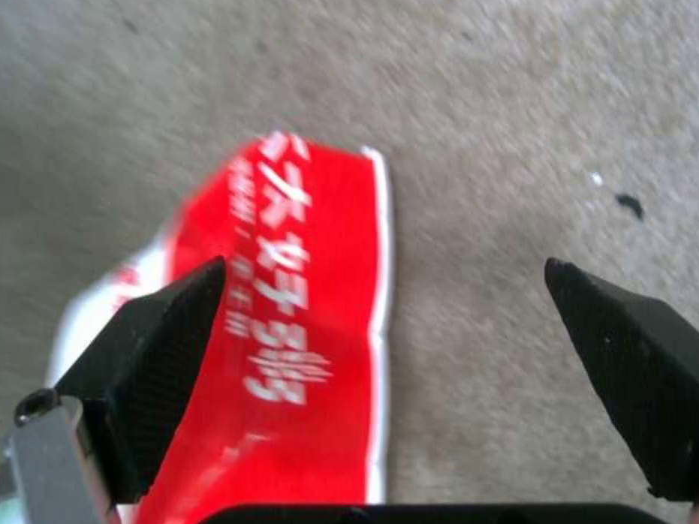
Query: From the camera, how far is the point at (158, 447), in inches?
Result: approximately 3.2 in
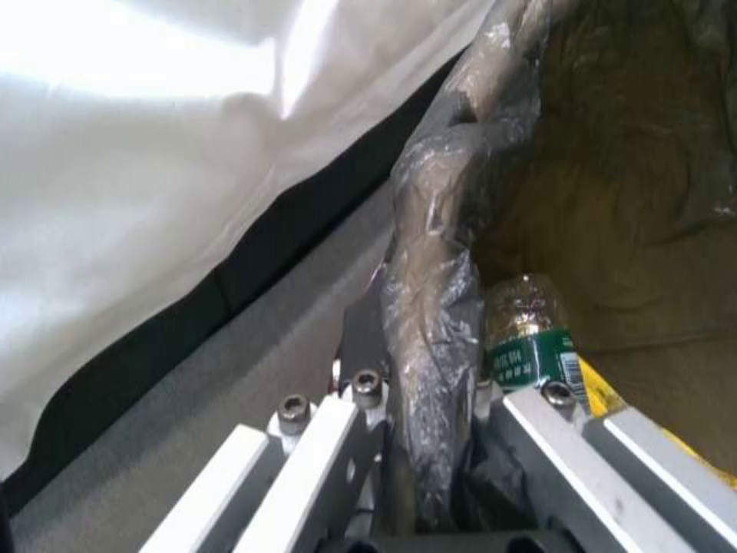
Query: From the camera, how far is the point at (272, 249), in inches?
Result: approximately 15.4 in
